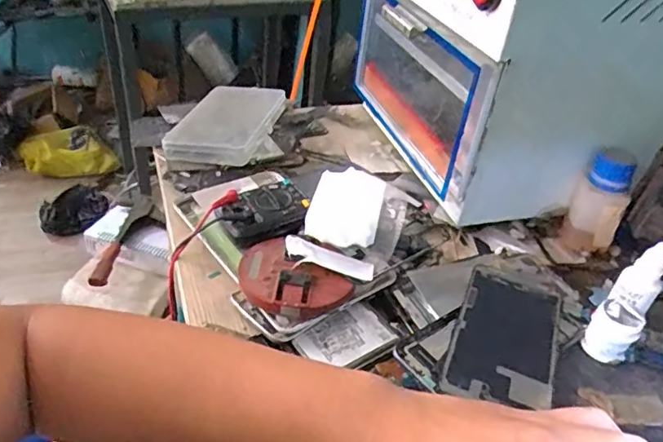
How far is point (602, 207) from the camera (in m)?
0.525
